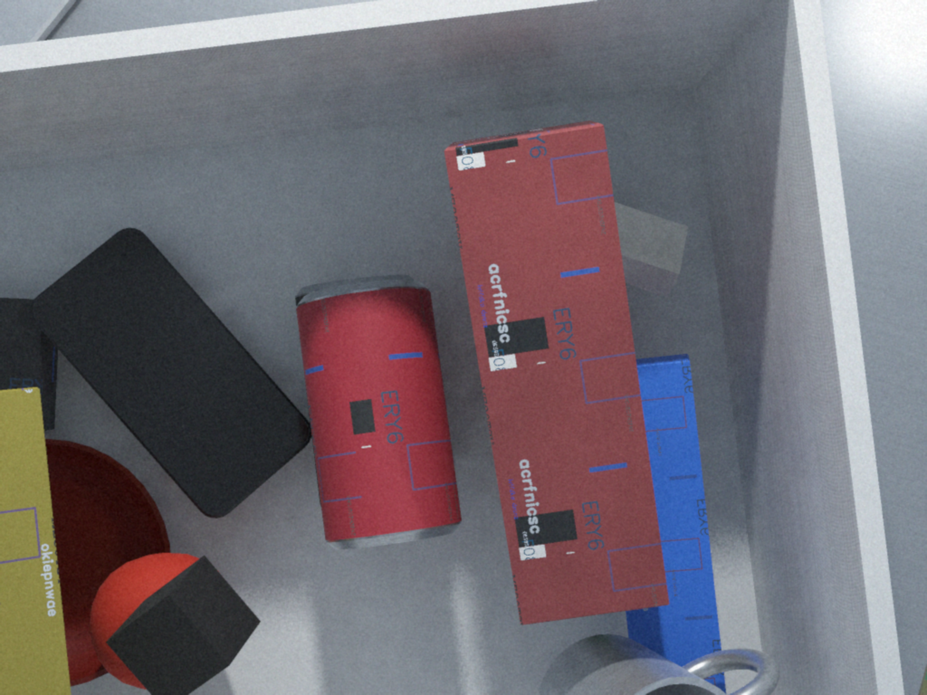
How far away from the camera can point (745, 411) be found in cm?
69.5

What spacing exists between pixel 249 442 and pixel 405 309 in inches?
5.78

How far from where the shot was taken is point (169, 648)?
1.919ft

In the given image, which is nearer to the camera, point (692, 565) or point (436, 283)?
point (692, 565)

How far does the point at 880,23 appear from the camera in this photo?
2.402 feet

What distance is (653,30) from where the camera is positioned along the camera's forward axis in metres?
0.575

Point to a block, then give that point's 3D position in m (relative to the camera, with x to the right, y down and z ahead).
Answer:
(185, 632), at (-0.125, 0.128, 0.581)

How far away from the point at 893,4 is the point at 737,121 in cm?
17.0

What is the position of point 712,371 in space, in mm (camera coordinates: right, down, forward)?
(141, 14, 729)

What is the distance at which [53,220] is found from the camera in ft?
2.392

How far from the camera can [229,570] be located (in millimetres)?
728

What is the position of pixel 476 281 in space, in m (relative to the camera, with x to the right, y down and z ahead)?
(0.006, -0.028, 0.544)

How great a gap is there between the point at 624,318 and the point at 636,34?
0.134 m

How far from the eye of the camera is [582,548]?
1.854ft

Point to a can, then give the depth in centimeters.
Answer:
(377, 414), 59.2 centimeters

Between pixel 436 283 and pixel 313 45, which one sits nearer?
pixel 313 45

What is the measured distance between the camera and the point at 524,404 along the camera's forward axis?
1.815ft

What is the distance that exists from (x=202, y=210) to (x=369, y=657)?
0.270 m
